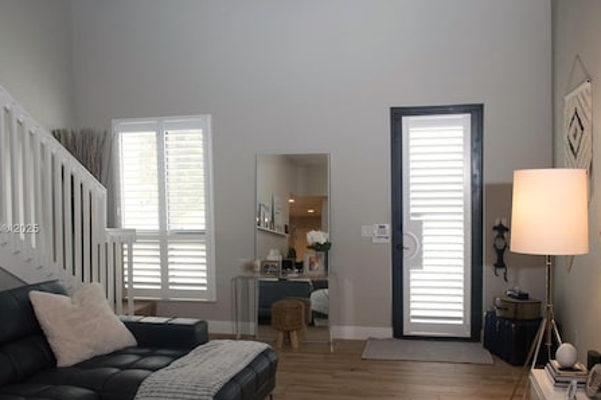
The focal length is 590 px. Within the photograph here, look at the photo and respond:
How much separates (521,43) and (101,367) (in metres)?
4.30

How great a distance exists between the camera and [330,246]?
216 inches

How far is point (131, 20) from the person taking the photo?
5994 mm

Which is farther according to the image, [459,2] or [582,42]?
[459,2]

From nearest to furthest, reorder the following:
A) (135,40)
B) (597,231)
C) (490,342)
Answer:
1. (597,231)
2. (490,342)
3. (135,40)

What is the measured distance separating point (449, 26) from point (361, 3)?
83 centimetres

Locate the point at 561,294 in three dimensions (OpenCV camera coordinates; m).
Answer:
(2.11, 0.77, 4.77)

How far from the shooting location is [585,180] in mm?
3156

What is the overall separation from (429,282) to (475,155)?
1.23 meters

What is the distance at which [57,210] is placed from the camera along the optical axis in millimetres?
4511

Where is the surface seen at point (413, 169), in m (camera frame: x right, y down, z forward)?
(1.04, -0.27, 5.46)

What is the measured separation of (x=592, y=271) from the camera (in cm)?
382

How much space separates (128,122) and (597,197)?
14.1ft

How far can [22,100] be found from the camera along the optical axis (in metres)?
5.38

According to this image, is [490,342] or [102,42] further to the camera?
[102,42]

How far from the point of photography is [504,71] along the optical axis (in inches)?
209

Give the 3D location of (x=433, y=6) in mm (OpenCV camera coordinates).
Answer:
(1189, -1732, 5402)

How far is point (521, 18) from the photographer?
5.27m

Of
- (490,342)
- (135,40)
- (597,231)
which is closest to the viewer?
(597,231)

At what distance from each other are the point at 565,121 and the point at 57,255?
13.3 feet

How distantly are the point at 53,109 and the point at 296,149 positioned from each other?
2.40 meters

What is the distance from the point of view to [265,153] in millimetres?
5727
